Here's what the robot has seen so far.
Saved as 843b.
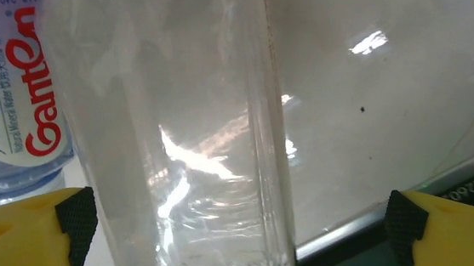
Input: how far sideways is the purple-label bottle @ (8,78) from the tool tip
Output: Left by 71 mm.
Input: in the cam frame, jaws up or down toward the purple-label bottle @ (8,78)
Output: Up.
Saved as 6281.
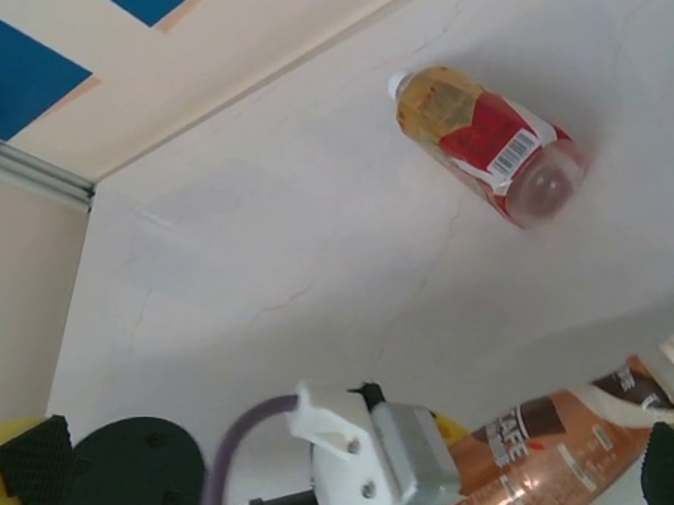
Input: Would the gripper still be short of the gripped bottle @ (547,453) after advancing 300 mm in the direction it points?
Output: No.
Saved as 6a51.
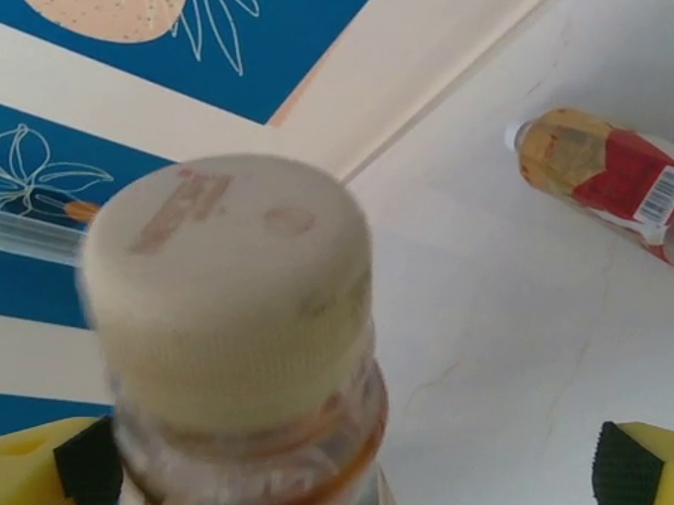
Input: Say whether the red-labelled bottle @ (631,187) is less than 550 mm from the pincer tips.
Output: Yes.
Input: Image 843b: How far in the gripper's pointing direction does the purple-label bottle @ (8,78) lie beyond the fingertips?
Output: Approximately 21 mm.
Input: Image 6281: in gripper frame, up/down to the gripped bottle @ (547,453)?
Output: Down by 138 mm.
